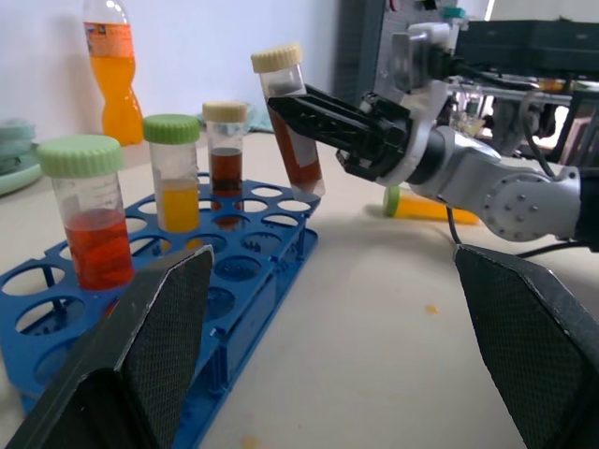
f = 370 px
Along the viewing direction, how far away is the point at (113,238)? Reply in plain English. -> The range from the camera to the point at (113,238) is 18.5 centimetres.
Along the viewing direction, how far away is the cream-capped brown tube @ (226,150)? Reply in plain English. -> The range from the camera to the cream-capped brown tube @ (226,150) is 29.3 centimetres.
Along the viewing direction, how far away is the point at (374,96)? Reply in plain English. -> The range from the camera to the point at (374,96) is 27.6 centimetres.
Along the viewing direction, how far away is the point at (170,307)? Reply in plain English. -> The range from the camera to the point at (170,307) is 7.4 centimetres.
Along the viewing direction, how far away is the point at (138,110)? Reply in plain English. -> The range from the camera to the point at (138,110) is 58.6 centimetres.
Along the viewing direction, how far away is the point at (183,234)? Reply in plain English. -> The range from the camera to the point at (183,234) is 24.9 centimetres.
